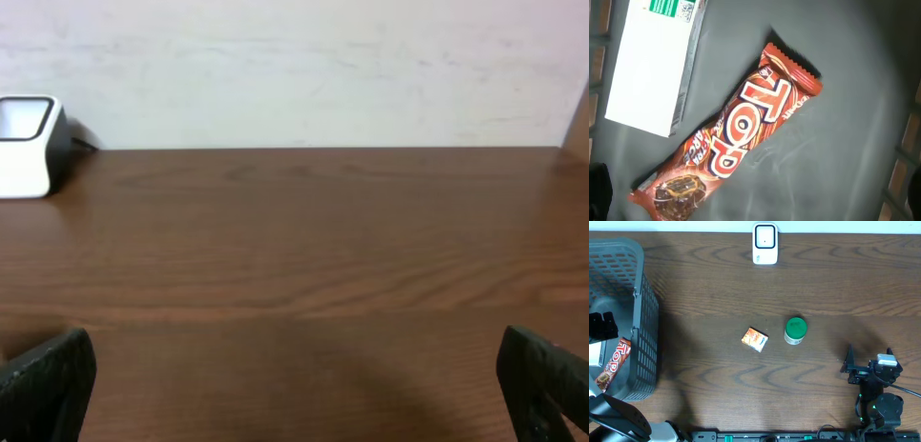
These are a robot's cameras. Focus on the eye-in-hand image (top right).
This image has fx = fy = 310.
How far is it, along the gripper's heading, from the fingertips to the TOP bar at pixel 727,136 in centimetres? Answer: 11.5
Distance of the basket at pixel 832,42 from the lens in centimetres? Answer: 24.1
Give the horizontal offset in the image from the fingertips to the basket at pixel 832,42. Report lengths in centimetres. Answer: right: 5.9
